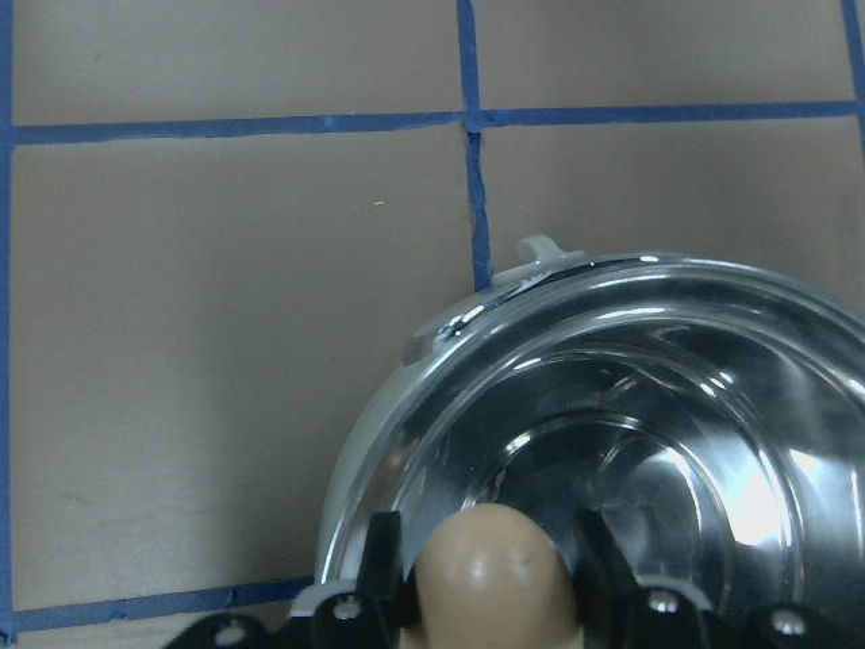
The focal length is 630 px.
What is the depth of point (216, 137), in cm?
32.7
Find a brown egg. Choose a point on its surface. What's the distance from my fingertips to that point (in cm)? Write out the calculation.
Where the fingertips would meet: pixel (484, 551), depth: about 16.0 cm
Brown egg: pixel (495, 573), depth: about 13.6 cm
Forward = object depth - fingertip depth = 13.6 - 16.0 = -2.4 cm
Right of the fingertips: about 0.1 cm
Down from the fingertips: about -0.4 cm
Total distance = sqrt(forward^2 + right^2 + down^2) = sqrt((-2.4)^2 + 0.1^2 + (-0.4)^2) = 2.4 cm
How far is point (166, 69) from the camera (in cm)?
32.8
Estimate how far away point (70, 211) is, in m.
0.315
